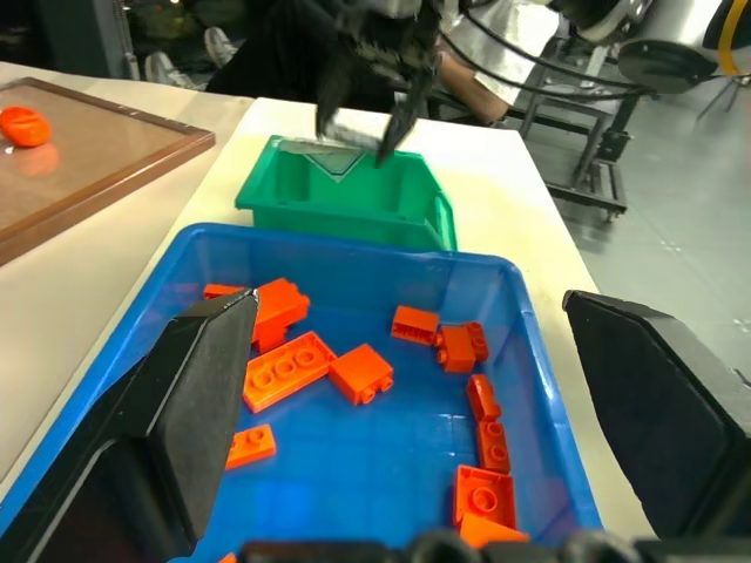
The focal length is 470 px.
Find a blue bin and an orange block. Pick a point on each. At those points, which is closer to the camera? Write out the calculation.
Blue bin: at (356, 472), depth ≈ 24.8 cm
Orange block: at (360, 374), depth ≈ 28.1 cm
Compare the depths: 24.8 < 28.1
Closer to the camera: blue bin
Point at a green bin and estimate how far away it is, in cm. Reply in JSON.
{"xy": [306, 187], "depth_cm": 42.4}
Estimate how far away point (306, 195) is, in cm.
42.7
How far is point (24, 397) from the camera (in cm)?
25.8
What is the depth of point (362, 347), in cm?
29.8
